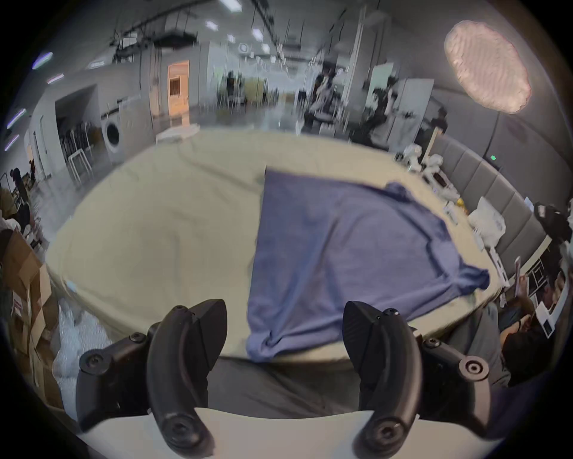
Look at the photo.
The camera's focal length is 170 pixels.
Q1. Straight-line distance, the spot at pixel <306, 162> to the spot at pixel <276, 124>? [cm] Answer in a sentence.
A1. The distance of the spot at pixel <306, 162> from the spot at pixel <276, 124> is about 357.4 centimeters.

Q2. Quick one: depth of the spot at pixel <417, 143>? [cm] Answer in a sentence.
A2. The spot at pixel <417, 143> is at a depth of 212.6 centimeters.

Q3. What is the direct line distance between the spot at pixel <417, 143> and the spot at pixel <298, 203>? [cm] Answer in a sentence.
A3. As the crow flies, the spot at pixel <417, 143> to the spot at pixel <298, 203> is 319.9 centimeters.

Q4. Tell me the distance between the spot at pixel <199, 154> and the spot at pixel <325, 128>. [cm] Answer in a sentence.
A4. Measured in 3D, the distance from the spot at pixel <199, 154> to the spot at pixel <325, 128> is 333.4 centimeters.

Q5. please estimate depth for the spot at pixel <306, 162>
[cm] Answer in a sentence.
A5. The z-distance from the camera to the spot at pixel <306, 162> is 61.5 centimeters.

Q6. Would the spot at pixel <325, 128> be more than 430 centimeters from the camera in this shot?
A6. No

